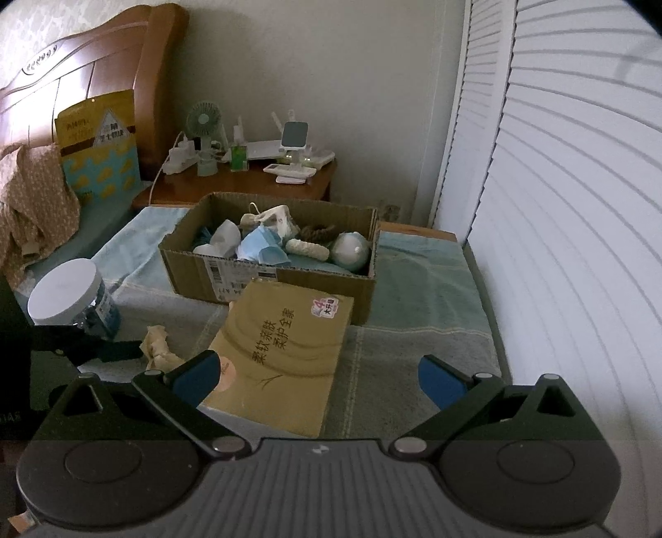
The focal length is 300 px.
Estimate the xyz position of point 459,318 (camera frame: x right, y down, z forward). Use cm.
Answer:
(15.2, 3.8, 31.6)

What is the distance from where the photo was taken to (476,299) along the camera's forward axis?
1.137ft

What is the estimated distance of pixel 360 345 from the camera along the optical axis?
289 mm

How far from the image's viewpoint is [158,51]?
0.619 metres

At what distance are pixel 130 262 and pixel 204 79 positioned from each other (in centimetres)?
77.4

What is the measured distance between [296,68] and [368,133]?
304 mm

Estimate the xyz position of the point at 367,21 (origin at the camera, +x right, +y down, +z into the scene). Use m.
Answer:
(0.131, -0.751, 0.632)

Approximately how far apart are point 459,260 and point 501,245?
0.076 metres

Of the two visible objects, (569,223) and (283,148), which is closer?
(569,223)

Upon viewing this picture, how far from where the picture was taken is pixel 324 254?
32.5 centimetres

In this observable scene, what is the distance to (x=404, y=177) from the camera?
0.926 m

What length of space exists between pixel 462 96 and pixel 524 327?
0.681 m

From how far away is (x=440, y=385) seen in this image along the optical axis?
10.7 centimetres

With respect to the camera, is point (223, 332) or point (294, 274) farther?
point (294, 274)

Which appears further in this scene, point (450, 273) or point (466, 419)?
point (450, 273)

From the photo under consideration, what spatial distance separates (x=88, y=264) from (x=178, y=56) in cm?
87.0

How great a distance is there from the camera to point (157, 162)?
31.08 inches

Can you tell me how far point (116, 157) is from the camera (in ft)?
2.259

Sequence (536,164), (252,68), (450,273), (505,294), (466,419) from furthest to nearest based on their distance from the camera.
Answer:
(252,68) → (450,273) → (505,294) → (536,164) → (466,419)

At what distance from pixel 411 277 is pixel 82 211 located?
2.798 feet

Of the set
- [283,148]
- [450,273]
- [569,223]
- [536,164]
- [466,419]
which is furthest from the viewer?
[283,148]

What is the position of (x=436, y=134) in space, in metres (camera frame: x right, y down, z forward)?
(0.343, -0.447, 0.797)

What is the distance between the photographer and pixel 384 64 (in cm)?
71.0
